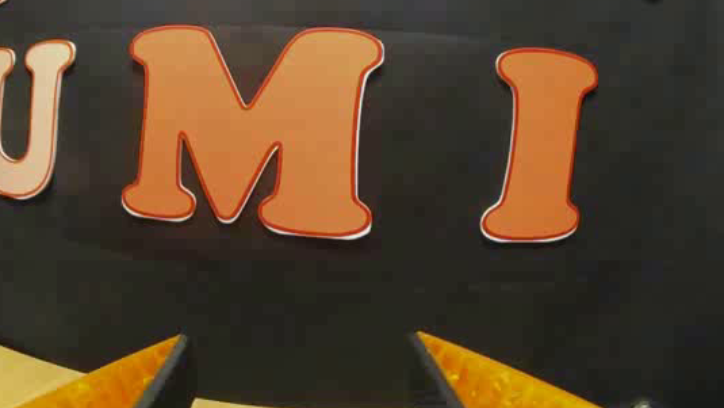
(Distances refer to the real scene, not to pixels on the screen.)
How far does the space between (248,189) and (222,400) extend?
0.412 metres

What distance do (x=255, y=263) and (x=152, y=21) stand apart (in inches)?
16.67

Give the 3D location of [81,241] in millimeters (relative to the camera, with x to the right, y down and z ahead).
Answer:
(-422, 79, 560)

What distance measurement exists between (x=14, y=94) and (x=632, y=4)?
3.468 ft

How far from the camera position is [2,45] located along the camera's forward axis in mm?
490

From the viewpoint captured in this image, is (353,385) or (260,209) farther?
(353,385)

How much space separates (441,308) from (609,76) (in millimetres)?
475

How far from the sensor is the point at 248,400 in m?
0.630

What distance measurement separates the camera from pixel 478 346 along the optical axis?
2.080ft

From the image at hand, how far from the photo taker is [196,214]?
0.563 m

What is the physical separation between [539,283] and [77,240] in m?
0.709

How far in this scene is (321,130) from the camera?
0.554 meters

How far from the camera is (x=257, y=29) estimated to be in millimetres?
526

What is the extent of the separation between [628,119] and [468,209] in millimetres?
319

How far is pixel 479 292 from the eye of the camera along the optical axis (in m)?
0.612

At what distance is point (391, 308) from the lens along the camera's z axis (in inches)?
23.94

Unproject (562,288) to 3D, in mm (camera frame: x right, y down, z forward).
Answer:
(318, 156, 621)

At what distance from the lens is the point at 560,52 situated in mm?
560

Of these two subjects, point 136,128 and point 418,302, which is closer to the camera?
point 136,128

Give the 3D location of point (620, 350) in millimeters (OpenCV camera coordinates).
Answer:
(484, 317, 653)
